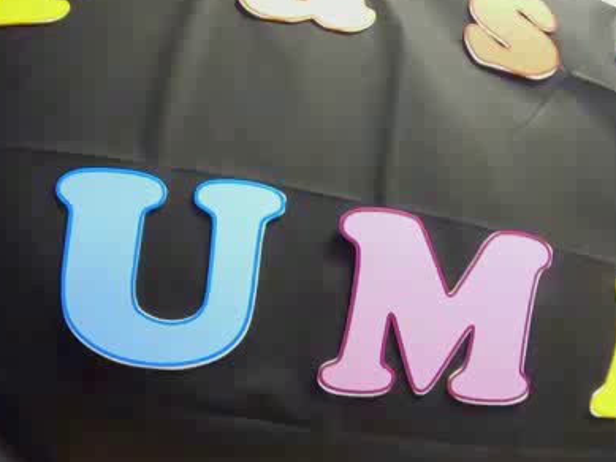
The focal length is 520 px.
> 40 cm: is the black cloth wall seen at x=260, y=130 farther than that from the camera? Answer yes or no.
yes
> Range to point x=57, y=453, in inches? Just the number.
25.5
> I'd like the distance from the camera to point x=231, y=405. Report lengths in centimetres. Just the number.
66.5
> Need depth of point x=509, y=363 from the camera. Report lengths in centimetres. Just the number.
70.5
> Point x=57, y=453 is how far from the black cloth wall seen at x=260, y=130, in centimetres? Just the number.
63.7
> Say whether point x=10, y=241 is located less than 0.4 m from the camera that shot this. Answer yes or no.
no
